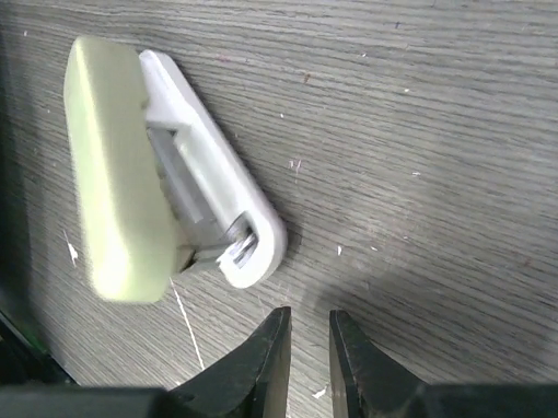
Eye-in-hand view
Input: Teleop here, how wide is the stapler so I can set the jaws?
1) 0.05 m 2) 0.03 m 3) 0.02 m 4) 0.08 m
Output: 1
Input: What's the depth of the stapler in this frame?
1) 0.51 m 2) 0.13 m 3) 0.26 m
Output: 2
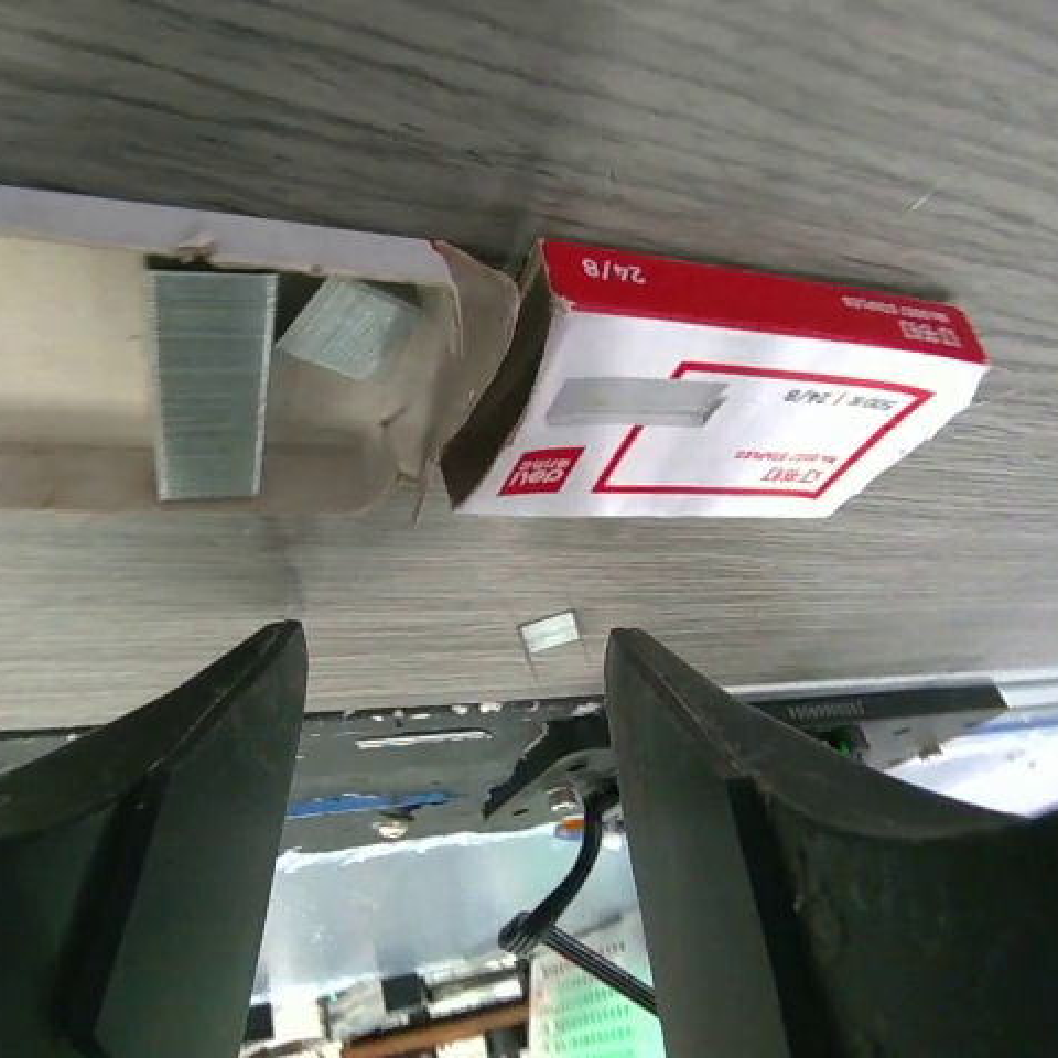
Input: What's the depth of the short silvery-grey ridged staple strip at (210, 318) in this frame?
1) 0.09 m 2) 0.03 m 3) 0.05 m
Output: 1
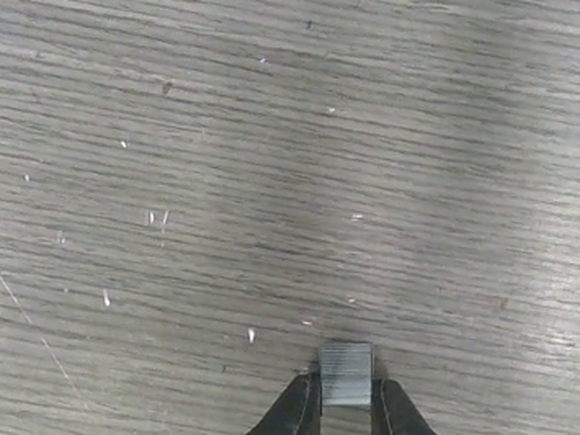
Input: What's the depth of the short silvery-grey ridged staple strip in this frame?
1) 0.03 m 2) 0.07 m 3) 0.31 m 4) 0.15 m
Output: 4
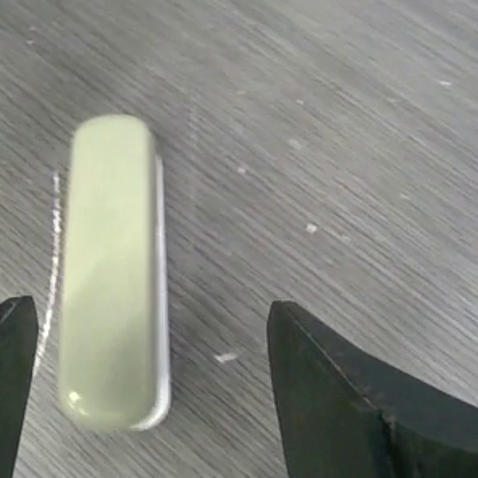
Input: What's the depth of the smooth cream-green oblong stapler in this frame?
1) 0.18 m 2) 0.09 m
Output: 1
